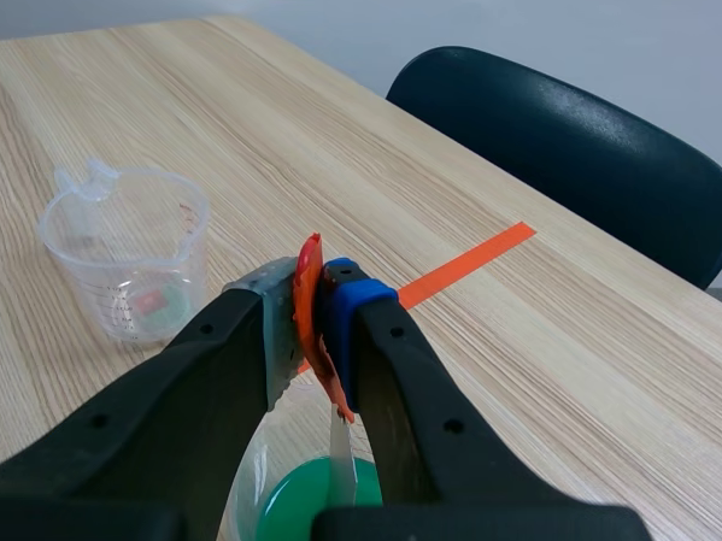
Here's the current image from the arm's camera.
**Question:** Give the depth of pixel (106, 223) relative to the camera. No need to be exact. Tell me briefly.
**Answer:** Approximately 32 centimetres.

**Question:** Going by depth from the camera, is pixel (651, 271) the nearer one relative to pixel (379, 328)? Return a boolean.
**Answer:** False

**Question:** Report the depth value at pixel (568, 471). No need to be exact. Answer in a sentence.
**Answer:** Its depth is about 29 centimetres.

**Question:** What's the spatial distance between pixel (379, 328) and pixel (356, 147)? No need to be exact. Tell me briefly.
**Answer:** 46 centimetres

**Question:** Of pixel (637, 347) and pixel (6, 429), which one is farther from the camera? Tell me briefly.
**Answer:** pixel (637, 347)

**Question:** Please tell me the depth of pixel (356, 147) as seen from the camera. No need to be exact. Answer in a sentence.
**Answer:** Its depth is about 53 centimetres.

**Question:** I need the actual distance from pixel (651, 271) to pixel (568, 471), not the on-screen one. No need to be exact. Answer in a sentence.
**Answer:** I get 24 centimetres.

